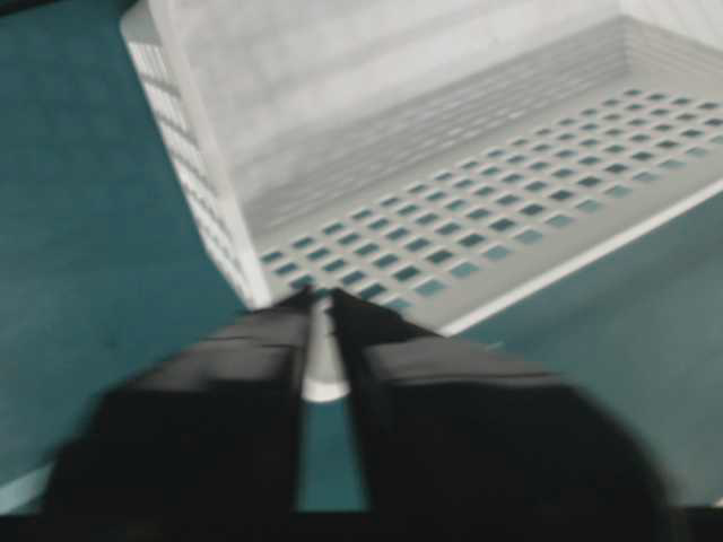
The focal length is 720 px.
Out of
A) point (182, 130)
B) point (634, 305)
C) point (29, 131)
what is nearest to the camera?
point (182, 130)

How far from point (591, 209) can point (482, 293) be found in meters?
0.069

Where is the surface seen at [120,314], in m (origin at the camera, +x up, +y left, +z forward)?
(-0.021, 0.102, 0.324)

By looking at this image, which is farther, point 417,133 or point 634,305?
point 634,305

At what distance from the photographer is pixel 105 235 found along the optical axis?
1.025ft

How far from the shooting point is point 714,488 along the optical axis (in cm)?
54.9

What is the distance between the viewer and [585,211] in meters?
0.285

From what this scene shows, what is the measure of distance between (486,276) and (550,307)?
179mm

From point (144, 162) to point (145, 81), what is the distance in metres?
0.036

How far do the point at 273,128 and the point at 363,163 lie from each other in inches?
1.95

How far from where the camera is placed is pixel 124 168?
1.015ft

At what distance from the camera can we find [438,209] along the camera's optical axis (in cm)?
32.2

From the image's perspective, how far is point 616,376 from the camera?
0.467m

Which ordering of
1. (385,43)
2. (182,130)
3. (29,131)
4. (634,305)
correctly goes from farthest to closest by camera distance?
(634,305) > (385,43) > (29,131) > (182,130)

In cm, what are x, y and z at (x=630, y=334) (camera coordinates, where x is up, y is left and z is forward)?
(-4.3, -18.2, 46.4)

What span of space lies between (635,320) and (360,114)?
237 mm

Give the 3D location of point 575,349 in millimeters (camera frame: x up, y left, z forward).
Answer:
(-50, -140, 444)

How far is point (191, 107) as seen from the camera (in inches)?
7.89

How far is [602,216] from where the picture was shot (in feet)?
0.914

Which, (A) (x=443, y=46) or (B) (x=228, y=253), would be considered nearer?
(B) (x=228, y=253)

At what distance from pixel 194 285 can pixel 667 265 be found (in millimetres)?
303

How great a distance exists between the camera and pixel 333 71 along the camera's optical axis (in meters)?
0.336
